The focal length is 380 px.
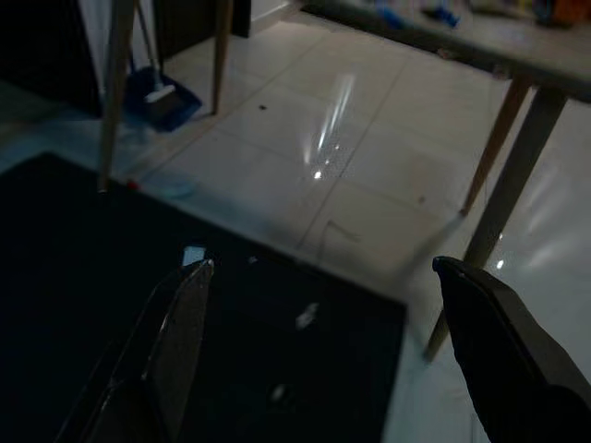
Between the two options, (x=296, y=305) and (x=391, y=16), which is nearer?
(x=391, y=16)

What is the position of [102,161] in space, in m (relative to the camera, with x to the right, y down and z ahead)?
(-0.554, -0.158, 1.068)

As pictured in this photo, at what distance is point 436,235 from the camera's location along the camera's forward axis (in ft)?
4.05

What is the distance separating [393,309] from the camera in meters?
1.01

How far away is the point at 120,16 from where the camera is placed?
836 mm

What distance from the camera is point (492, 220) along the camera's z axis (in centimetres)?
71.3

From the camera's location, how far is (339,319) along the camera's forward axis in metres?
0.96

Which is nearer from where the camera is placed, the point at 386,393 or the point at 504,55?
the point at 504,55

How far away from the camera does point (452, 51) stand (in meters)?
0.54

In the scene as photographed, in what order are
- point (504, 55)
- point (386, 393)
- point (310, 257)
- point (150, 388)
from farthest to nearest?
1. point (310, 257)
2. point (386, 393)
3. point (504, 55)
4. point (150, 388)

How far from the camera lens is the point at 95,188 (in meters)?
1.15

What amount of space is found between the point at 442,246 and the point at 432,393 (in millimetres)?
481

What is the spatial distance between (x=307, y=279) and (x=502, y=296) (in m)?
0.96

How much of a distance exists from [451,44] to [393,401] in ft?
2.39

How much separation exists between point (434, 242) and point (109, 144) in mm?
1016

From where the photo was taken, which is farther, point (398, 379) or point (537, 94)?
point (398, 379)

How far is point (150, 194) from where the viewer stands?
3.859ft

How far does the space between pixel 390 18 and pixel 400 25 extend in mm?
18

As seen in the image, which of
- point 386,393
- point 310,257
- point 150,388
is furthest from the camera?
point 310,257

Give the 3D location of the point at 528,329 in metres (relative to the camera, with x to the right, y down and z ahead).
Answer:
(0.046, 0.023, 0.075)

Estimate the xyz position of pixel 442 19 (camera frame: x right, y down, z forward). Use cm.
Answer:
(21.4, -29.0, 55.2)

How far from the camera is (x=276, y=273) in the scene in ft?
3.38

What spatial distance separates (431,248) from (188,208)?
2.524ft
